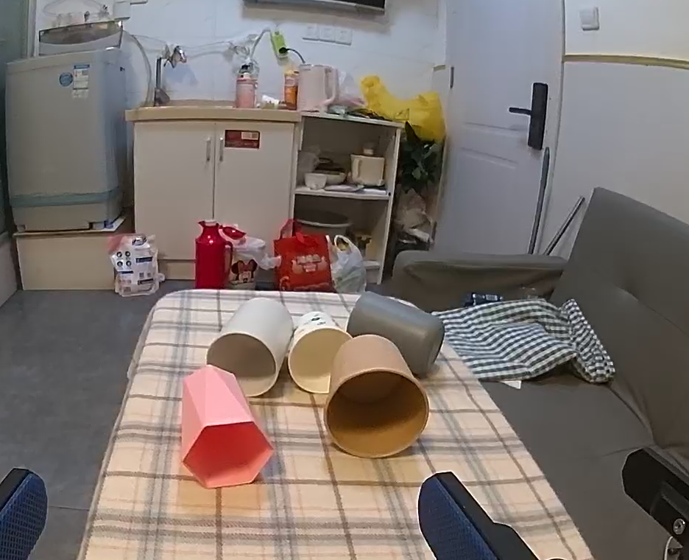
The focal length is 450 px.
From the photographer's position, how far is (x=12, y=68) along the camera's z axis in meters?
1.365

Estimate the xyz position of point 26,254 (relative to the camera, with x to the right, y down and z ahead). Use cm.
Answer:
(-139.2, -16.0, 165.9)

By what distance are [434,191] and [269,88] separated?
0.998 meters

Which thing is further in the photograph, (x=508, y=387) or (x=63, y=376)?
(x=63, y=376)

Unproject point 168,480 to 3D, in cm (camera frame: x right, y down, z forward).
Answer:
(-13.0, 15.3, 30.1)

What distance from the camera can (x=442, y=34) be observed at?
2203mm

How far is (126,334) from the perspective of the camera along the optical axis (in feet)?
4.844

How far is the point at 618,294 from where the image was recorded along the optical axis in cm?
103.5

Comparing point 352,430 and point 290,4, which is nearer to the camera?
point 352,430

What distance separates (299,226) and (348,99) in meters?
0.658

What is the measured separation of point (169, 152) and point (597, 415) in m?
1.799

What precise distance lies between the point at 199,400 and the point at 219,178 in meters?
1.705

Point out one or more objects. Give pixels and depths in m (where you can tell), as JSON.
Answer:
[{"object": "tan cup", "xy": [375, 407], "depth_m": 0.434}, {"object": "white cup", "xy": [250, 346], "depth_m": 0.429}, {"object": "grey cup", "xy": [397, 331]}, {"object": "pink faceted cup", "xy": [223, 429], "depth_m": 0.295}, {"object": "cream cup", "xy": [319, 351], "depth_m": 0.445}]

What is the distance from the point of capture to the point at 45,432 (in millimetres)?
923

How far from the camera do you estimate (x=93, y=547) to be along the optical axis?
22.5cm

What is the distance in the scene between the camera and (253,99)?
1.923 metres

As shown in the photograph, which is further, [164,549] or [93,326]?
[93,326]

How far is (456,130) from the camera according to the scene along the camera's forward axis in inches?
85.11
